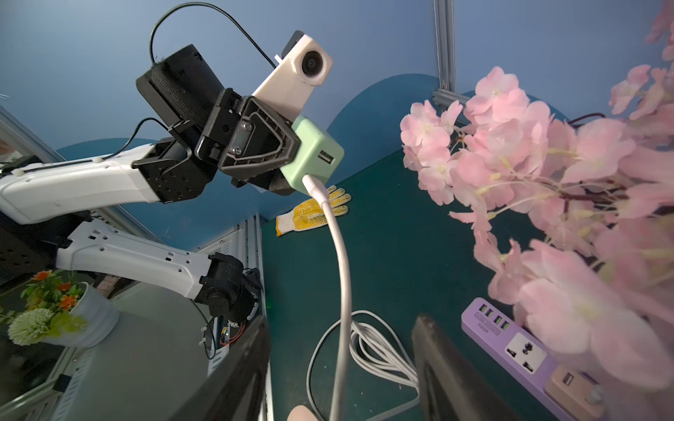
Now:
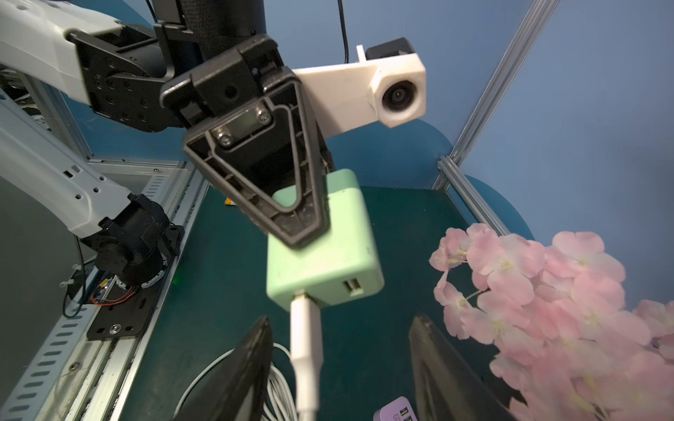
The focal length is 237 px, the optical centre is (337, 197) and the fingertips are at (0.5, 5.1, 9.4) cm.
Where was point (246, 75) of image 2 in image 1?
[227, 114]
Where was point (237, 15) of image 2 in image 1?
[207, 94]
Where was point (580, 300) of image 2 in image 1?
[501, 117]
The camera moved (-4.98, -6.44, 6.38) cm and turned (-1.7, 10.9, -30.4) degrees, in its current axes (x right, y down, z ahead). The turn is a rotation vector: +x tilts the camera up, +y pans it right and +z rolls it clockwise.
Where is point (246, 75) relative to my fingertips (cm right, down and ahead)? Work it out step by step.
Same point in image 1: (227, 114)
Lens distortion: small
Without the rotation = (227, 114) rotated by (1.7, -10.9, 30.4) degrees = (235, 36)
Disparity in y = 36 - 75 = -39 px
Pixels from centre = 36 - 197 = -161 px
Depth = (focal length · move down - pixels from centre · move ahead) / disparity = (237 · (-6.44) - (-161) · 6.38) / (-39) = (-1526.28 - (-1027.18)) / (-39) = -499.1 / (-39) = 12.8 cm
Right of the camera ≈ -4.9 cm
Down from the camera ≈ -6.1 cm
From the fingertips = (right, down, depth) - fingertips = (-4.9, -6.1, 12.8) - (0.5, 5.1, 9.4) = (-5.4, -11.2, 3.4) cm
Is that point where the fingertips would close? no
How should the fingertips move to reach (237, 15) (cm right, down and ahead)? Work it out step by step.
Same point in image 1: (207, 94)
Lens distortion: small, but non-square pixels can throw off triangulation
Estimated depth ≈ 15.2 cm
Right of the camera ≈ -6.5 cm
Down from the camera ≈ -10.9 cm
From the fingertips = (right, down, depth) - fingertips = (-6.5, -10.9, 15.2) - (0.5, 5.1, 9.4) = (-7.0, -16.0, 5.8) cm
Is that point where the fingertips would close? no
